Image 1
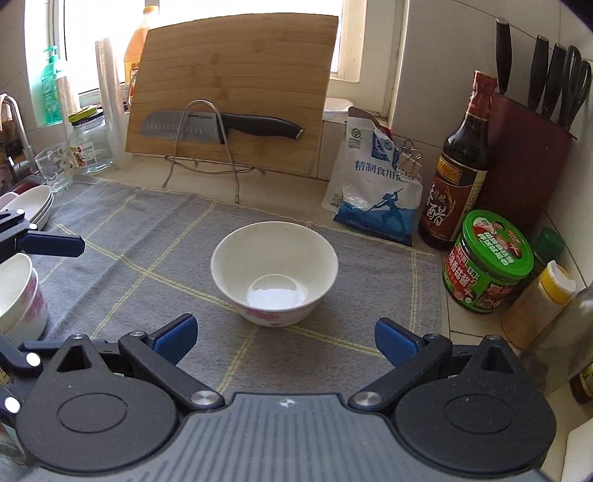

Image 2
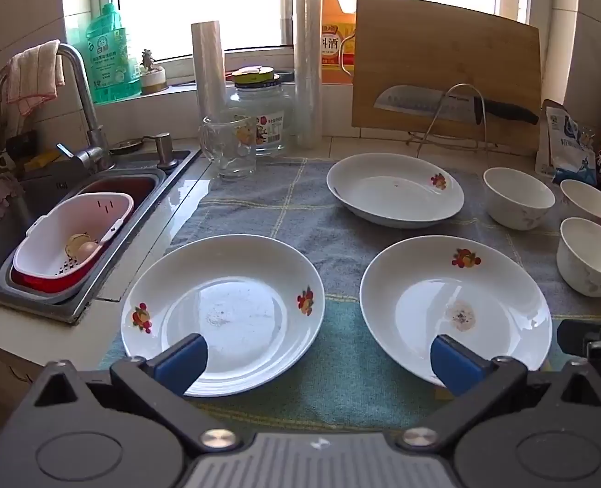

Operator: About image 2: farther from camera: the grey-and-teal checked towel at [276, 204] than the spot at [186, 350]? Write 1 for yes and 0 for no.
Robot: 1
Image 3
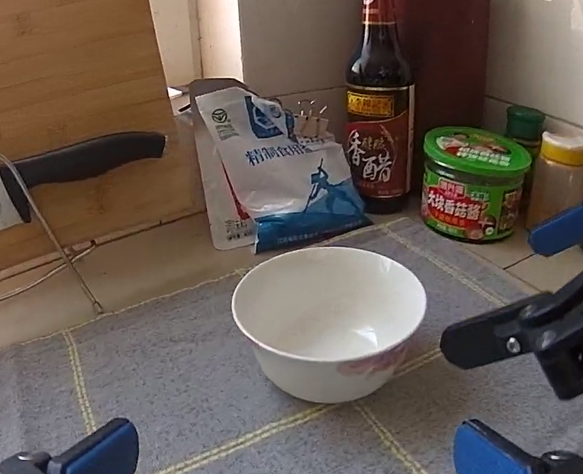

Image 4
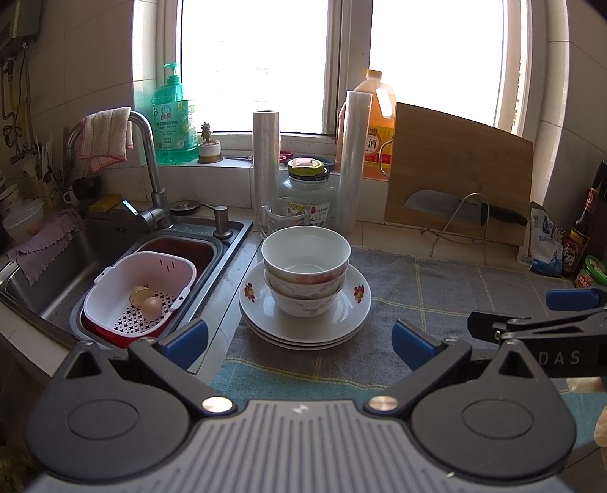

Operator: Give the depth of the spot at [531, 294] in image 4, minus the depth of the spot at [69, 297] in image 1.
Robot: 19.0 cm
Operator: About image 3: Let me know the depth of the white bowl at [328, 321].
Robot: 32.6 cm
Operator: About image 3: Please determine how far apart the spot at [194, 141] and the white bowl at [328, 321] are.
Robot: 23.1 cm
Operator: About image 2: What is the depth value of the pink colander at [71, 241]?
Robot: 49.4 cm
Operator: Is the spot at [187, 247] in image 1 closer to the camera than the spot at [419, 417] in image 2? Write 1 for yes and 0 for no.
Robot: 0
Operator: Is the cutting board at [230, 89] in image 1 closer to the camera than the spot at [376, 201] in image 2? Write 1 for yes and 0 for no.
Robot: 1
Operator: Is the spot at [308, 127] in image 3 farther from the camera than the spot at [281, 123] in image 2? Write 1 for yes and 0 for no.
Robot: 0
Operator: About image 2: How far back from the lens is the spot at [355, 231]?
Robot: 39.7 cm
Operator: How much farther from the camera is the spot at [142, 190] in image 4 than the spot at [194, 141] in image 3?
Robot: 24.2 cm
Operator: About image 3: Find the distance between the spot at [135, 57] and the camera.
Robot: 38.6 cm
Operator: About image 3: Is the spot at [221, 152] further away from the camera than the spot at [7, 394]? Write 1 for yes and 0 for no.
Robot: 1
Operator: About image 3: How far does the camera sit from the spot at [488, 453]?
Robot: 11.4 cm
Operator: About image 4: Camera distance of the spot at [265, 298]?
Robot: 40.0 cm
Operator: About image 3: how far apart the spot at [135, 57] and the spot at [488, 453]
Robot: 38.3 cm
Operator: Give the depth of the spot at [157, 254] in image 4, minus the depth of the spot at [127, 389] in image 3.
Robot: 22.0 cm
